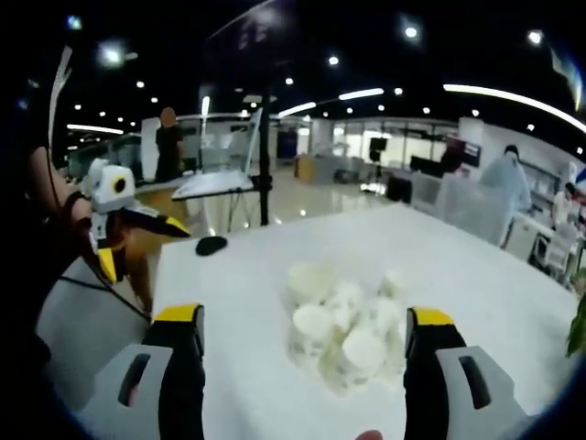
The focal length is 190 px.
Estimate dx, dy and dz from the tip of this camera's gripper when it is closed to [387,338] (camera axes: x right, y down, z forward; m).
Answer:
(0.098, 0.093, 0.074)

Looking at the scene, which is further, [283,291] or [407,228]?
[407,228]

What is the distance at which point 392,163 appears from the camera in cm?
491.6

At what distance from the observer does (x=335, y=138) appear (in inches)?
205.62

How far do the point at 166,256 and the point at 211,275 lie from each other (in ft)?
0.602

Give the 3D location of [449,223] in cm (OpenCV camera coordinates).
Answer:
(77.8, 0.0, 82.6)

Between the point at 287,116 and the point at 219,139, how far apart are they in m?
2.100

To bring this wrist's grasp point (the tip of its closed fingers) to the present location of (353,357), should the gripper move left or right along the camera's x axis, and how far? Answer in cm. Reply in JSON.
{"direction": "right", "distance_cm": 4.2}

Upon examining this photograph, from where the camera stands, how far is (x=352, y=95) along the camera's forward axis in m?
3.888

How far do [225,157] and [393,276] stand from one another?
5.695 metres

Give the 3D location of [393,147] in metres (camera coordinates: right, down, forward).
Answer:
(2.529, -2.134, 4.749)

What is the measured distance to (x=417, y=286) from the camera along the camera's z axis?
0.391 metres

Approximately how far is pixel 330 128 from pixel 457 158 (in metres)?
3.893

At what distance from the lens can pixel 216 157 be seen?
4959mm

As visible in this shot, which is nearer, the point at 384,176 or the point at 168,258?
the point at 168,258

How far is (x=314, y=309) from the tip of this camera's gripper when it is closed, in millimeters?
120

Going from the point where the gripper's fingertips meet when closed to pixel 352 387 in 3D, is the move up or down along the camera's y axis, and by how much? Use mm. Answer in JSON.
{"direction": "down", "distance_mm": 143}

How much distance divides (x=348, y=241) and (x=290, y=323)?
14.13 inches

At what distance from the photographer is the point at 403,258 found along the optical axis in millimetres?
506

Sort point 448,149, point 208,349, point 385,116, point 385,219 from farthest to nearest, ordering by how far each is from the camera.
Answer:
1. point 385,116
2. point 448,149
3. point 385,219
4. point 208,349

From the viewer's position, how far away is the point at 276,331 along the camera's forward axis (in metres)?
0.282

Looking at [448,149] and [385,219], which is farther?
[448,149]

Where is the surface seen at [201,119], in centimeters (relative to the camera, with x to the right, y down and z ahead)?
(-286.0, -293.1, 439.9)

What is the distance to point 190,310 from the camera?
87 mm

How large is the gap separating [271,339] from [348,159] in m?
5.405

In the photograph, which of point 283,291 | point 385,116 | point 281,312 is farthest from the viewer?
point 385,116

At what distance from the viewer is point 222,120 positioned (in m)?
4.700
